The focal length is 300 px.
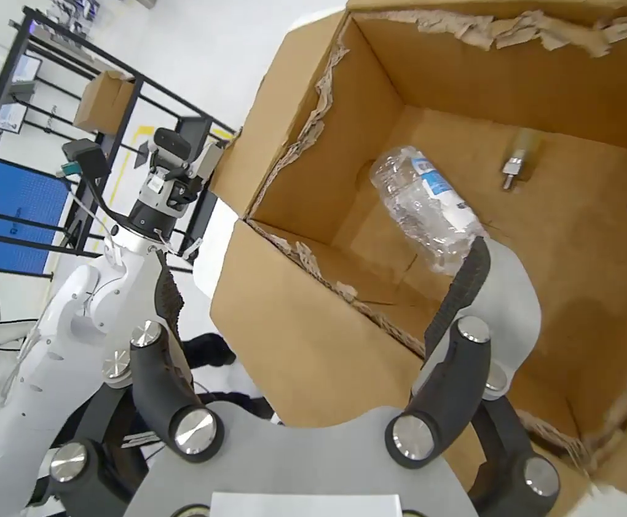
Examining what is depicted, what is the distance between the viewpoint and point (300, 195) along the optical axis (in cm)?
32.7

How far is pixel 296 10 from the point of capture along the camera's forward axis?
1.708m

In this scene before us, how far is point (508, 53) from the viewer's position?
19.8 cm

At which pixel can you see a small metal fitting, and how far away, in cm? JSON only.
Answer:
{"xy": [512, 166], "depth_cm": 28.0}

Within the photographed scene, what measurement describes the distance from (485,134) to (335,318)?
268mm

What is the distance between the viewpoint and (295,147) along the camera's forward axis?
0.286 metres

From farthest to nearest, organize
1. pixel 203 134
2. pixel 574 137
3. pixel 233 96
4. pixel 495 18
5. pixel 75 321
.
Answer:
1. pixel 233 96
2. pixel 203 134
3. pixel 75 321
4. pixel 574 137
5. pixel 495 18

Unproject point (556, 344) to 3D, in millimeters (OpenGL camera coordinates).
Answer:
(217, -79, -255)

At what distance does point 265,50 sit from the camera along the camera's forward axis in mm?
1852

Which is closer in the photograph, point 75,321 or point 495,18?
point 495,18

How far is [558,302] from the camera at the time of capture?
0.258 metres

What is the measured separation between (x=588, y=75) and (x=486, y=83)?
85 millimetres

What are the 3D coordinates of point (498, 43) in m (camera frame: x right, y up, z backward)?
(0.135, 0.156, -0.190)

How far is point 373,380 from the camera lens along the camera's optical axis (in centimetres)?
19.7

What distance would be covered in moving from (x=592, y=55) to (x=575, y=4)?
0.117 ft

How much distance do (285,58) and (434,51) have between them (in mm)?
166

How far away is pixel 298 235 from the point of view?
36.1cm

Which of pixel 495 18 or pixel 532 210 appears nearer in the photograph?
pixel 495 18

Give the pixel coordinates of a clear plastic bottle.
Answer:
[422,205]
